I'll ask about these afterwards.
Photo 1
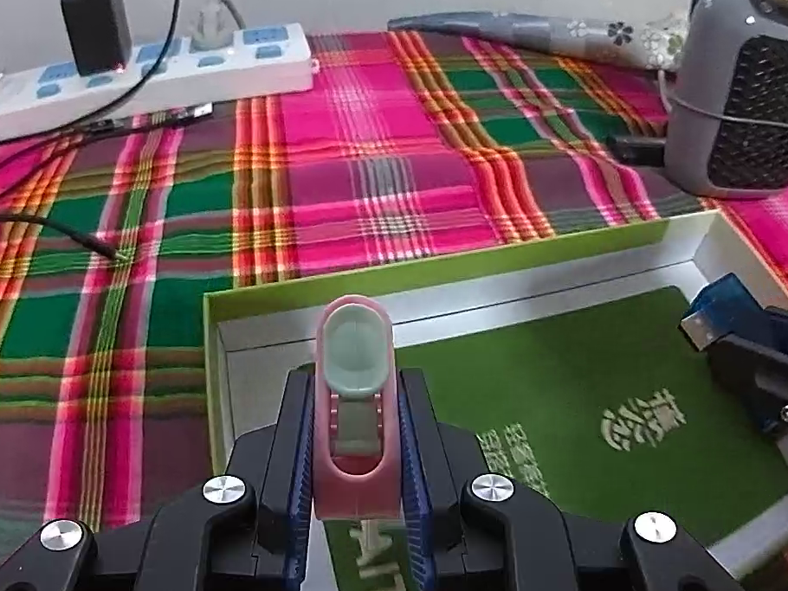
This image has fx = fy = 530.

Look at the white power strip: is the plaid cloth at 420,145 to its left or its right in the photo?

right

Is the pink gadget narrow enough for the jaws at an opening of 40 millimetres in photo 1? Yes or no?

yes

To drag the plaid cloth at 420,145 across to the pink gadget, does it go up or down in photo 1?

down

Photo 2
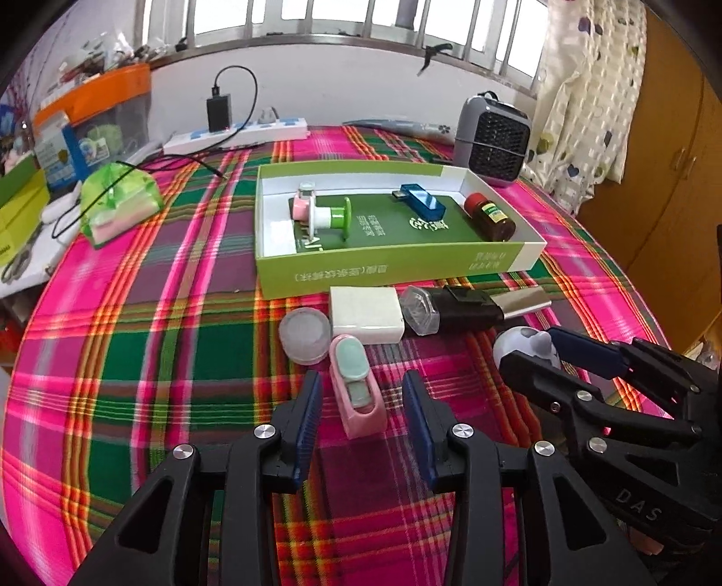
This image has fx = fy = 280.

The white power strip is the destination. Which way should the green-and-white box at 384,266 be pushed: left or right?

left

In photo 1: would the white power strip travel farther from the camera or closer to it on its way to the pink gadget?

closer

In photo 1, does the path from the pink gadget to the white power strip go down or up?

up

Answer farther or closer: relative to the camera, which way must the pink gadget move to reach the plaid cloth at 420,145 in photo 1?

farther

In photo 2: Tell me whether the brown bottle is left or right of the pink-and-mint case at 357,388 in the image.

right

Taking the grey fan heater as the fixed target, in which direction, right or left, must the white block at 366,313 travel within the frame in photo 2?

right

